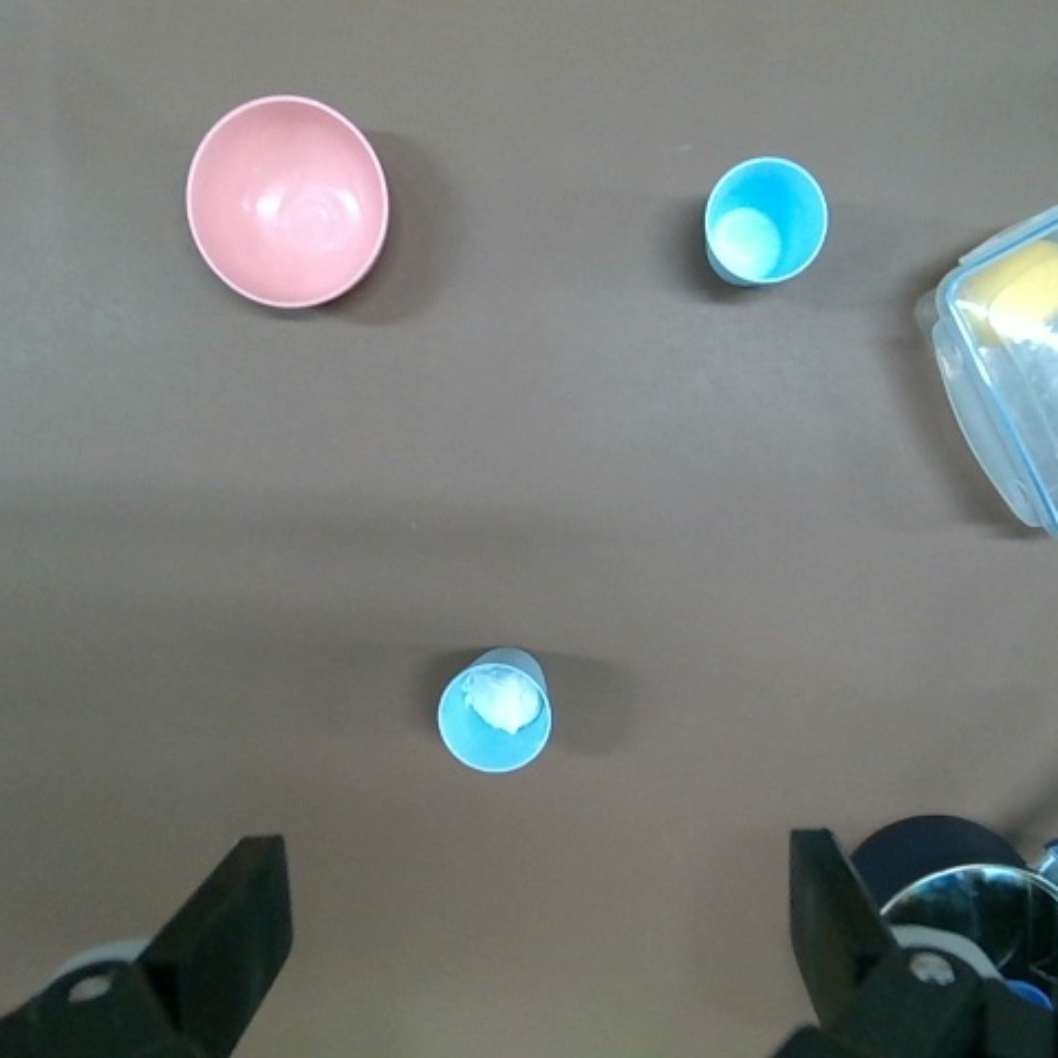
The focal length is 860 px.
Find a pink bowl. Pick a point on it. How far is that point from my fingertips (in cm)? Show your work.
Where the fingertips would meet: at (542, 843), depth: about 16.4 cm
Pink bowl: at (287, 199), depth: about 59.3 cm
Forward = object depth - fingertip depth = 59.3 - 16.4 = 42.9 cm
Right of the fingertips: about -20.7 cm
Down from the fingertips: about -29.3 cm
Distance = sqrt(forward^2 + right^2 + down^2) = sqrt(42.9^2 + (-20.7)^2 + (-29.3)^2) = 55.9 cm
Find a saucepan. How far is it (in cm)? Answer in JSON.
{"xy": [977, 904], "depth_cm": 59.5}
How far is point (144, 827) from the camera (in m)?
0.675
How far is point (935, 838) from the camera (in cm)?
62.9
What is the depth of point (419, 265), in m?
0.614
